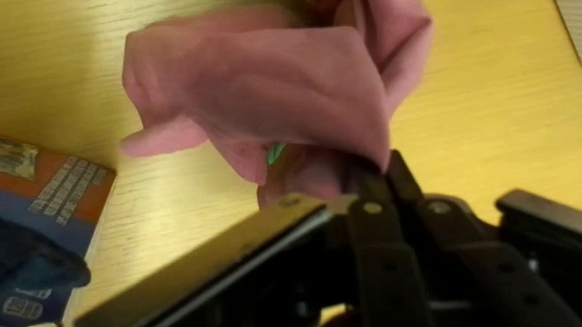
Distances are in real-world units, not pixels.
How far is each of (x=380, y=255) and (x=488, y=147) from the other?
391 millimetres

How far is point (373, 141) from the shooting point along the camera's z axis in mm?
157

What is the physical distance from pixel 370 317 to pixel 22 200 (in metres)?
0.257

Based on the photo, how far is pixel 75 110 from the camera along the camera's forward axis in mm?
390

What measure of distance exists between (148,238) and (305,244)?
0.332 meters

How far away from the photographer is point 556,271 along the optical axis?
0.373 feet

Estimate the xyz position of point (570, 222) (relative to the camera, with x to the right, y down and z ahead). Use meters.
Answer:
(0.062, 0.013, 0.119)

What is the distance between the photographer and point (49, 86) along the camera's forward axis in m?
0.383

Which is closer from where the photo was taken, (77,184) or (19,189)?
(19,189)

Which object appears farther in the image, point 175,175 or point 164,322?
point 175,175

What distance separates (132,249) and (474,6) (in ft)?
1.111

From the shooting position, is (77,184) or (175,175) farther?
(175,175)

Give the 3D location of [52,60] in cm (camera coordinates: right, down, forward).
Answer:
(-17.2, -7.5, 37.9)

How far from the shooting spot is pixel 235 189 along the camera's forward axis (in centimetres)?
42.8

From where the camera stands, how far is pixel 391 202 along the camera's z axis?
0.432 ft

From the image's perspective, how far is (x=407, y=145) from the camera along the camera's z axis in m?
0.446

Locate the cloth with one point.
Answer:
(288,80)

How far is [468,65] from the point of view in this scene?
439 mm
